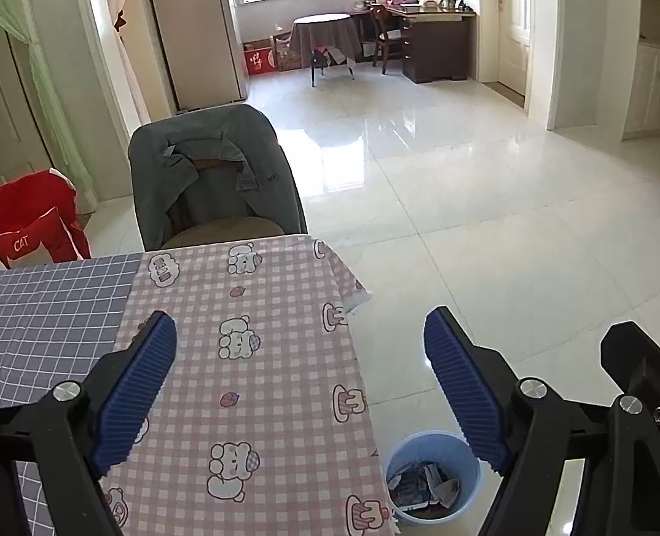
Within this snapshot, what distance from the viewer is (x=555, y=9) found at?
1.892 m

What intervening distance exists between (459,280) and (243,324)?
1.204m

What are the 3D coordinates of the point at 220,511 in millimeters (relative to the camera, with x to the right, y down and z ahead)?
(-118, 291, 363)

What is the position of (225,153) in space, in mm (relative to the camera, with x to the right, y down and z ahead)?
(-330, -361, 1133)

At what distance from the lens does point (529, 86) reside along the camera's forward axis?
8.486 ft

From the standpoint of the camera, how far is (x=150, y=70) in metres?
2.713

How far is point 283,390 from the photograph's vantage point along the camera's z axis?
0.485 meters

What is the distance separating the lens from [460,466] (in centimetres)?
85.1

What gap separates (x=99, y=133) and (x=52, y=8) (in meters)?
0.886

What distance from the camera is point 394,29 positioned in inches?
139.90

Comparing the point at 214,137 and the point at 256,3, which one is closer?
the point at 214,137

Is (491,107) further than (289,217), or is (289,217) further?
(491,107)

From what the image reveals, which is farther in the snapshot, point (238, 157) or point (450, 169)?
point (450, 169)

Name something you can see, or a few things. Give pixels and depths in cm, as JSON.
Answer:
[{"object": "chair", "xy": [212, 184], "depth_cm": 123.9}, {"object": "pink checked tablecloth", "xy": [249, 386], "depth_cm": 49.2}, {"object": "light blue waste bin", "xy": [432, 479], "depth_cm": 88.8}, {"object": "red cover", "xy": [22, 228], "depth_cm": 94.5}]

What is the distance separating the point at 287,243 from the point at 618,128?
10.409ft

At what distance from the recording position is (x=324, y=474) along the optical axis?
1.303 feet

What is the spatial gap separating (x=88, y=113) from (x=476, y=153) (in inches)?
99.90

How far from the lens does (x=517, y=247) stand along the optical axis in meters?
1.653
